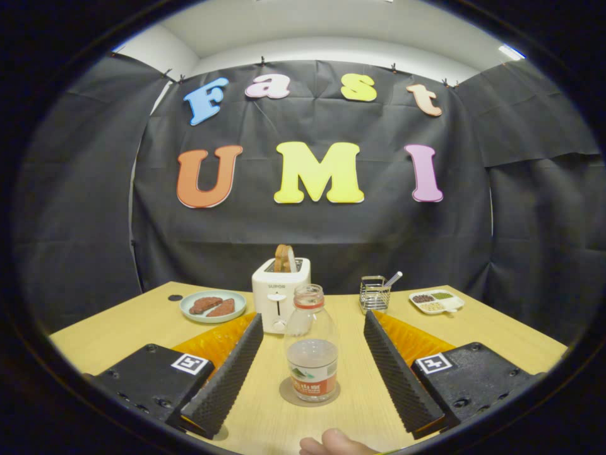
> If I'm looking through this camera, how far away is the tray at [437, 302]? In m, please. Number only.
0.477
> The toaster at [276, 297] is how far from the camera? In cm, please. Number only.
39.7
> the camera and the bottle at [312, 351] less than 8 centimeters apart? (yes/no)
no
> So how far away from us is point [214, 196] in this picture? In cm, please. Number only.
79.4
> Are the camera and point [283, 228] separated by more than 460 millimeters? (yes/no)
yes
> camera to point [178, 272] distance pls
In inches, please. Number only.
31.8
